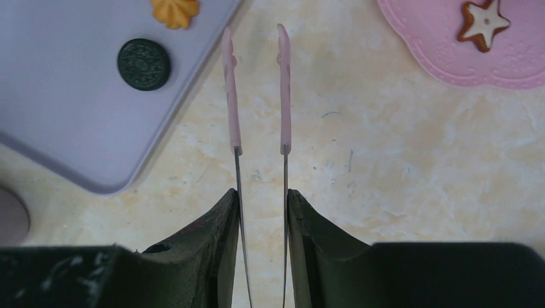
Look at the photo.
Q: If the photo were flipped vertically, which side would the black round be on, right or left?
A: left
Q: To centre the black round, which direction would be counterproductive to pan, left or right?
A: right
